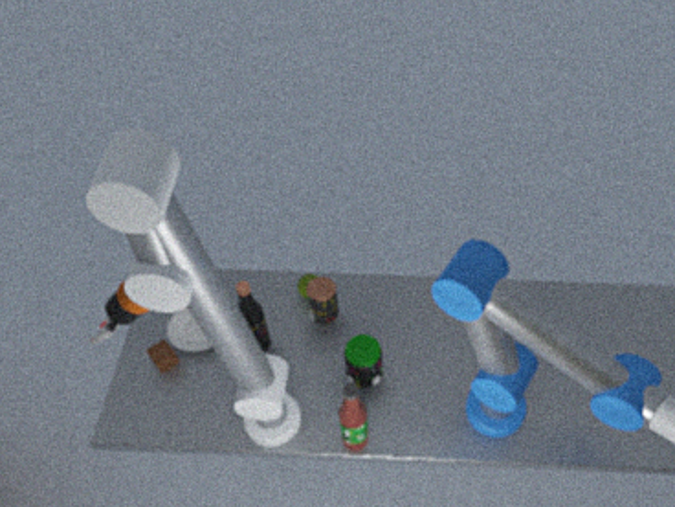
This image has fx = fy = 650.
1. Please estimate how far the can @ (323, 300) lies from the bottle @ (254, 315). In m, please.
It comes to 0.17 metres.
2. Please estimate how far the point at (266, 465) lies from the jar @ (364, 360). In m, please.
It comes to 1.13 metres.
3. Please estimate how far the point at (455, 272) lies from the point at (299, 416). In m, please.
It comes to 0.55 metres.
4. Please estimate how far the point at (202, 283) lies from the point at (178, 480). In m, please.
It comes to 1.57 metres.
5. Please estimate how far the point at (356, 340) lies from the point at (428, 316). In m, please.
It comes to 0.25 metres.
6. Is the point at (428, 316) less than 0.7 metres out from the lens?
no
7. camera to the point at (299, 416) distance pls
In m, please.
Close to 1.48 metres.
